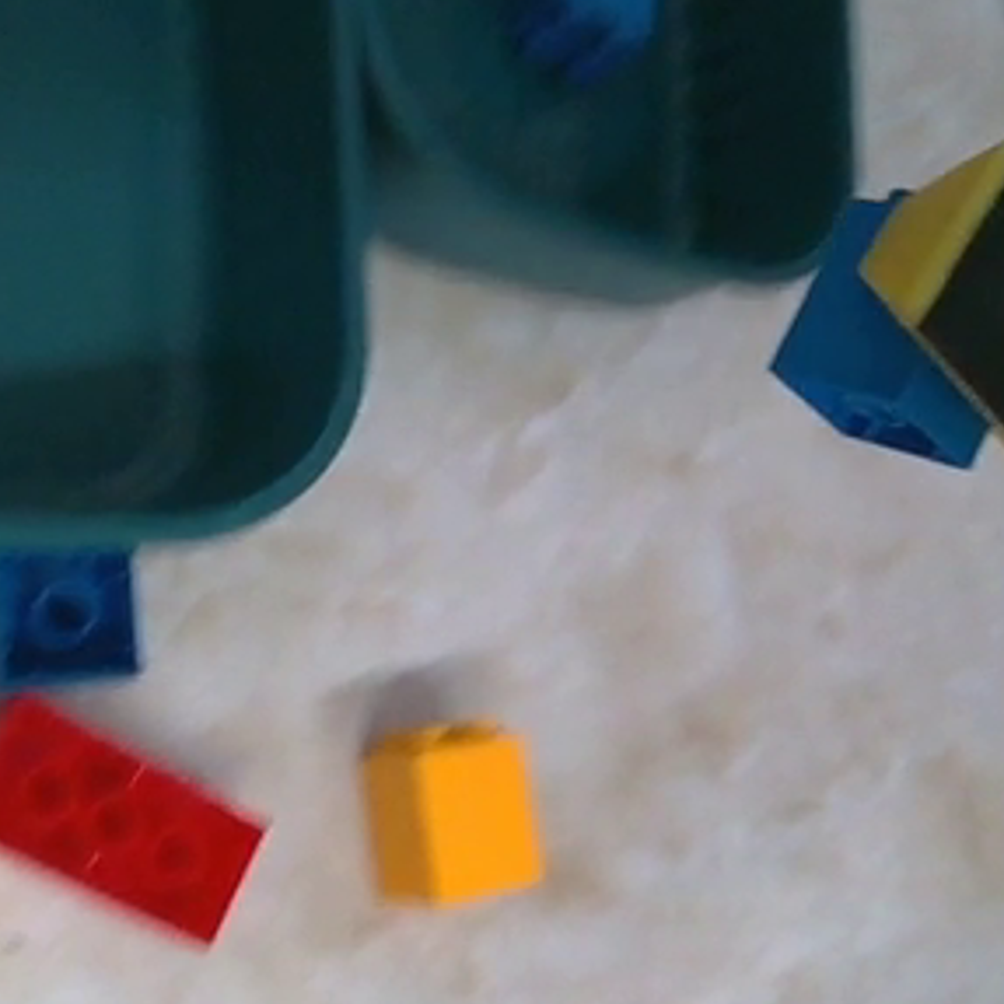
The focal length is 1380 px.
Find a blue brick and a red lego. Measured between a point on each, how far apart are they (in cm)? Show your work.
Blue brick: at (50, 610), depth ≈ 30.1 cm
Red lego: at (50, 788), depth ≈ 29.6 cm
Difference in the image plane ≈ 3.8 cm
Depth difference = 30.1 − 29.6 = 0.5 cm
Distance = √(difference in the image plane² + depth difference²) = √(3.8² + 0.5²) = 3.8 cm
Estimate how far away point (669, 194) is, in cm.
44.3
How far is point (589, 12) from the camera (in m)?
0.394
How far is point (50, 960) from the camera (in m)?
0.310
